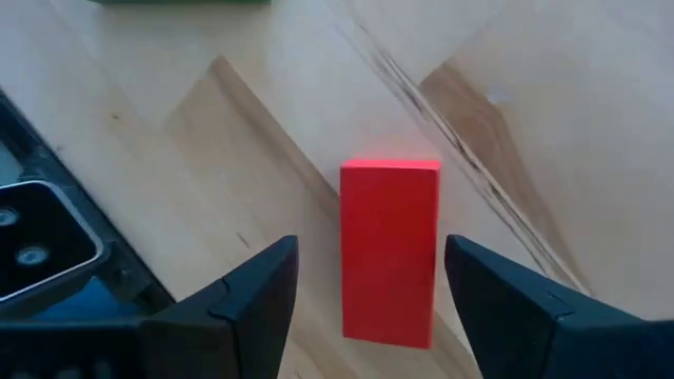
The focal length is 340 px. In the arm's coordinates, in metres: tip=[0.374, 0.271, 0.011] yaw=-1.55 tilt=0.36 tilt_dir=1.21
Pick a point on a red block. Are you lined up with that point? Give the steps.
Red block: at (390, 187)
Spot straight below the gripper: (377, 248)
Error right in the image ≈ 0.004 m
Error up in the image ≈ 0.021 m
Image right, in the arm's axes = (cos(yaw), sin(yaw)) = (cos(-1.55), sin(-1.55)) = (0.021, -1.000)
Image up, in the arm's axes = (-sin(yaw), cos(yaw)) = (1.000, 0.021)
Move = error right * image right + error up * image up = 0.004 * (0.021, -1.000) + 0.021 * (1.000, 0.021) = (0.021, -0.004) m
Target = tip + move = (0.374, 0.271) + (0.021, -0.004) = (0.395, 0.267) m
Distance to move = sqrt(0.021^2 + (-0.004)^2) = 0.021 m
Lined up (within 0.02 m)? 0.021 >= 0.02, so no
